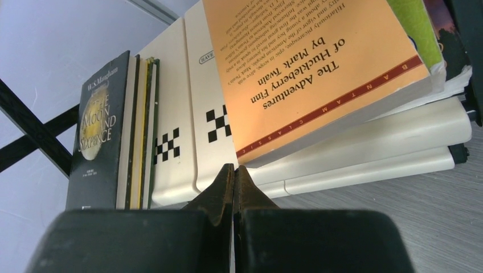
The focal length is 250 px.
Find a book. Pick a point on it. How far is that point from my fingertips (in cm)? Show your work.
Where the fingertips would meet: at (233, 169), depth ≈ 14.9 cm
Book: at (322, 87), depth ≈ 12.5 cm
Ahead = object depth - fingertip depth = 12.5 - 14.9 = -2.4 cm
Right of the fingertips ≈ 4.6 cm
Down from the fingertips ≈ -4.4 cm
Straight-line distance = sqrt(ahead^2 + right^2 + down^2) = sqrt((-2.4)^2 + 4.6^2 + (-4.4)^2) = 6.8 cm
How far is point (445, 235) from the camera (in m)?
0.308
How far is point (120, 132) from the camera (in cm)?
30.2
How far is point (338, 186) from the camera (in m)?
0.382
